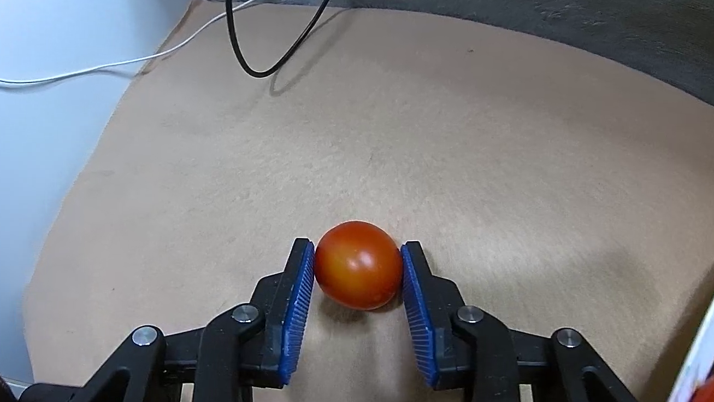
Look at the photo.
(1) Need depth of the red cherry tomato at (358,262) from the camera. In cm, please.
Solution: Approx. 10.6 cm.
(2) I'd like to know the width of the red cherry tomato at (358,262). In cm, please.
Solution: Approx. 3.2 cm.
